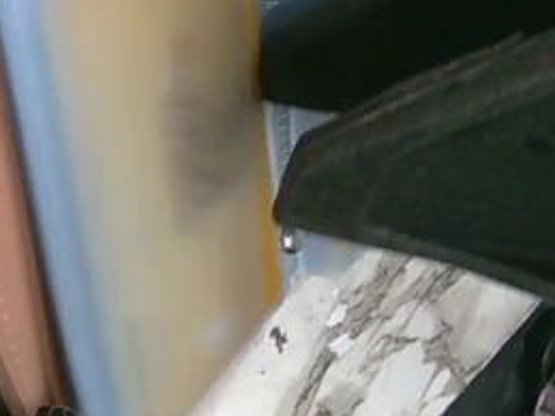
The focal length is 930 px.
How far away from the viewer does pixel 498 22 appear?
6.54 inches

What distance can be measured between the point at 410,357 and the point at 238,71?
148 mm

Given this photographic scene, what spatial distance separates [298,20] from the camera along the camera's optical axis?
0.546 feet

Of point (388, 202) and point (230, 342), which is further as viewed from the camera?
point (230, 342)

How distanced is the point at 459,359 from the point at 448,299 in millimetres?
36

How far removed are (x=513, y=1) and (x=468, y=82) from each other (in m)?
0.04

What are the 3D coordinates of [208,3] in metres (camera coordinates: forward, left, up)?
(0.149, 0.011, 0.031)

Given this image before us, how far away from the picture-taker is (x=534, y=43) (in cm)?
13.4

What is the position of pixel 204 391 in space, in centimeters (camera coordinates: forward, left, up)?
(18.0, 1.4, -3.6)

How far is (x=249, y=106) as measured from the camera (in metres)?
0.17

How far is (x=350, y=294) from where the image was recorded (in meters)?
0.24

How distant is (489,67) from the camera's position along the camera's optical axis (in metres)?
0.14

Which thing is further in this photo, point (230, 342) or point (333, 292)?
point (333, 292)

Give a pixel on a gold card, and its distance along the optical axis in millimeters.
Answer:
[163, 153], 146 millimeters

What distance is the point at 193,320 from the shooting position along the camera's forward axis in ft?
0.55

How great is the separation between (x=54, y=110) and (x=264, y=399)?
115mm

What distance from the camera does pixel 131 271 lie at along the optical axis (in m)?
0.15

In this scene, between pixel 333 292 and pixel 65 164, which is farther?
pixel 333 292
